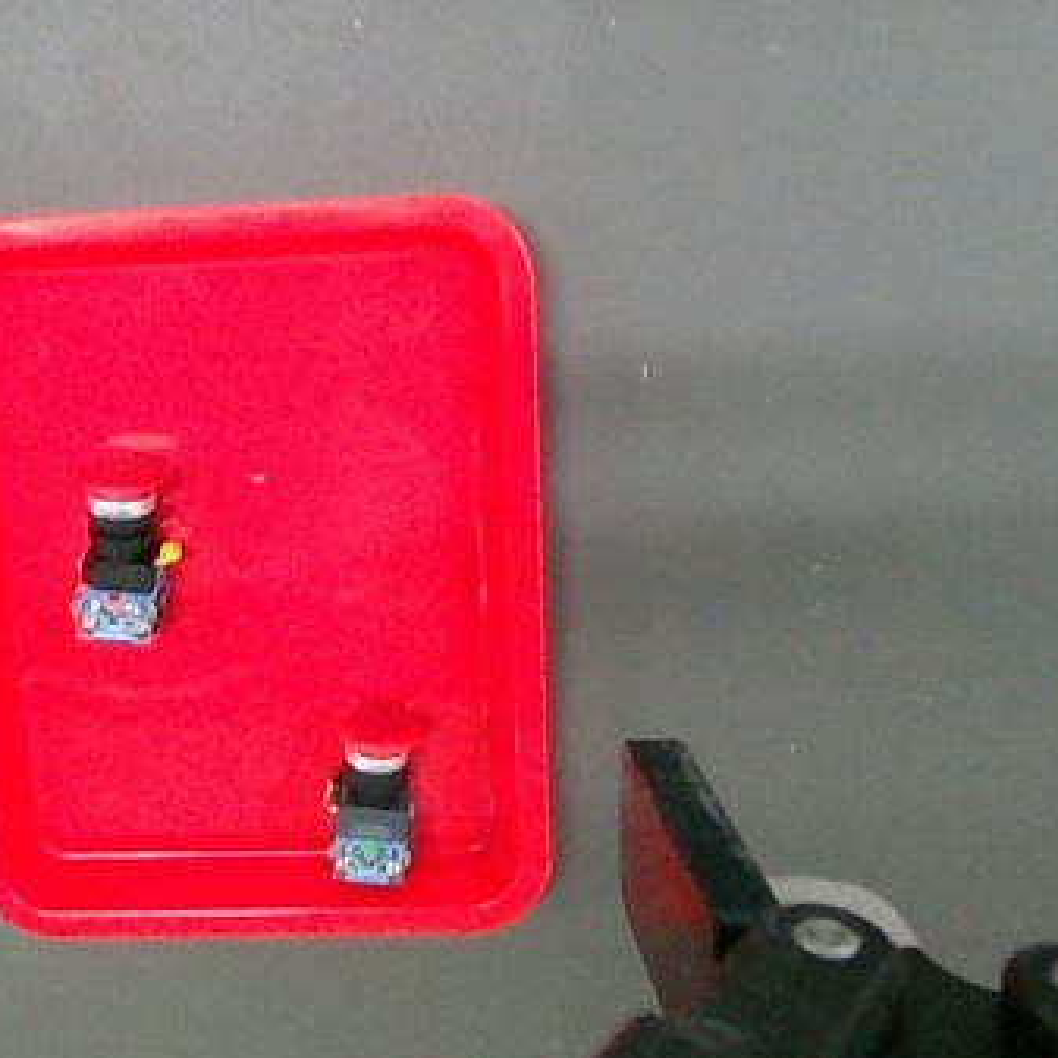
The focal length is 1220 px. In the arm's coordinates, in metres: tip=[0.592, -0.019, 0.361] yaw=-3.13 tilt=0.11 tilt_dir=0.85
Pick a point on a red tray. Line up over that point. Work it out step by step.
Red tray: pixel (328, 359)
Spot straight below the gripper: (389, 362)
Gap right in the picture ≈ -0.026 m
Gap up in the picture ≈ 0.001 m
Picture right, in the arm's axes = (cos(yaw), sin(yaw)) = (cos(-3.13), sin(-3.13)) = (-1.000, -0.012)
Picture up, in the arm's axes = (-sin(yaw), cos(yaw)) = (0.012, -1.000)
Move = gap right * picture right + gap up * picture up = -0.026 * (-1.000, -0.012) + 0.001 * (0.012, -1.000) = (0.026, -0.001) m
Goal = tip + move = (0.592, -0.019) + (0.026, -0.001) = (0.618, -0.020) m
Distance to move = sqrt(0.026^2 + (-0.001)^2) = 0.026 m
Lined up already (within 0.02 m)? 0.026 >= 0.02, so no
